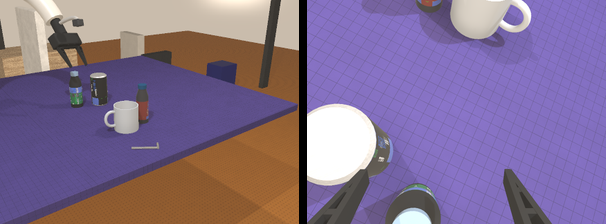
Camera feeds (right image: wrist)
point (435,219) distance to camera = 18.7 cm
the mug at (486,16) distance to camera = 30.6 cm
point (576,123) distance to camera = 35.0 cm
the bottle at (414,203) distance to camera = 18.2 cm
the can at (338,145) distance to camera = 17.8 cm
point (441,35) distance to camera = 35.1 cm
